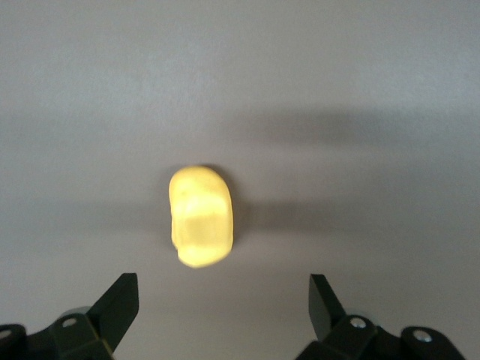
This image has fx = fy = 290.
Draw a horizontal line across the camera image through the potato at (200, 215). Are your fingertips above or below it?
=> below
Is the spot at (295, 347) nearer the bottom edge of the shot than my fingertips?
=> yes
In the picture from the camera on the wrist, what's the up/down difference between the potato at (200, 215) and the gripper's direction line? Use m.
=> 0.028 m up
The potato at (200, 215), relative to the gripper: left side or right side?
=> left
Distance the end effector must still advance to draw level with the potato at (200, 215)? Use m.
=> approximately 0.081 m
